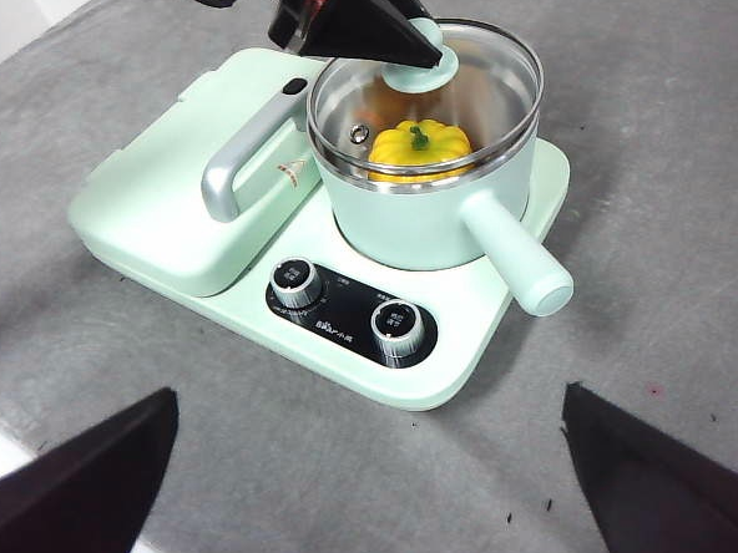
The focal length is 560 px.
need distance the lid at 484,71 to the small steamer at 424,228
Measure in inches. 4.7
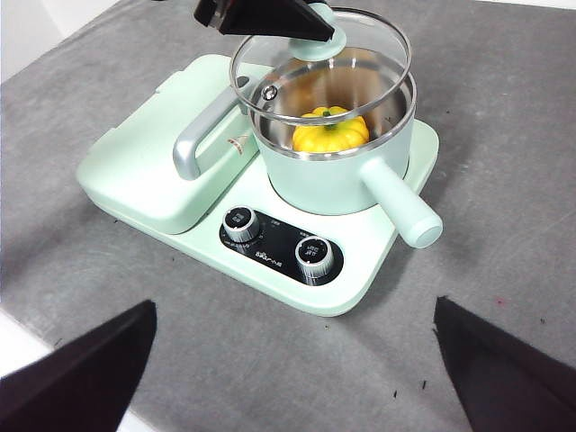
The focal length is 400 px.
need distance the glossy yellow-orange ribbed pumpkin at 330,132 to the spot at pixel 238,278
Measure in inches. 6.6
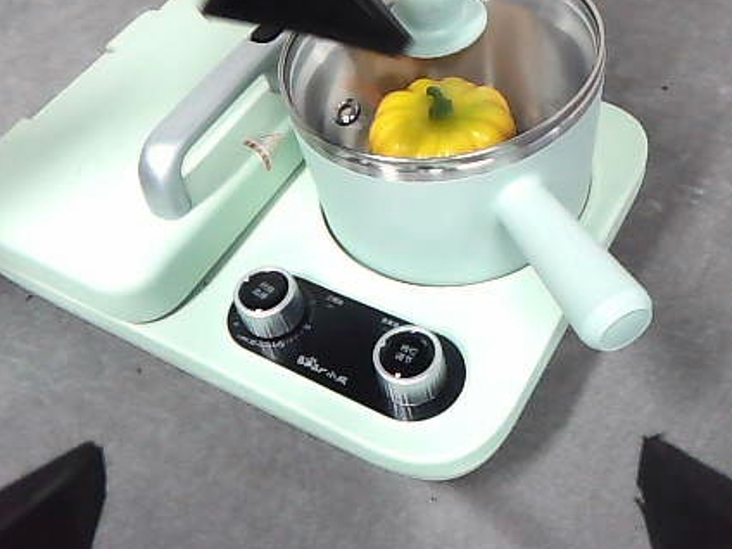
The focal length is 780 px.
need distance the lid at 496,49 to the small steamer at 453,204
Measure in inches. 4.2
